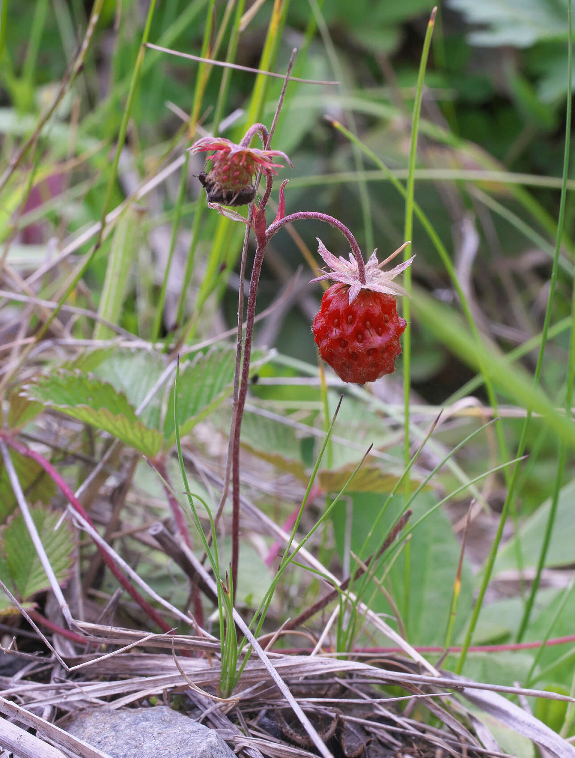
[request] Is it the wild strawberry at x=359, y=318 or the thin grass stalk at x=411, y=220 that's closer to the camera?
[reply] The wild strawberry.
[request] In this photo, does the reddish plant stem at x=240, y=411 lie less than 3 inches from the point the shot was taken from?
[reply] No.
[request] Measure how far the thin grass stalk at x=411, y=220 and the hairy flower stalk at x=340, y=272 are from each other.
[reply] 1.2 inches.
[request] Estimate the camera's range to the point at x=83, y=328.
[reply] 9.5 inches.
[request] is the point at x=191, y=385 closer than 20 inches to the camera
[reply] Yes.
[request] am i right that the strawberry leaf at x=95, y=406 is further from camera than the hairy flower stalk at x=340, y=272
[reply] Yes.
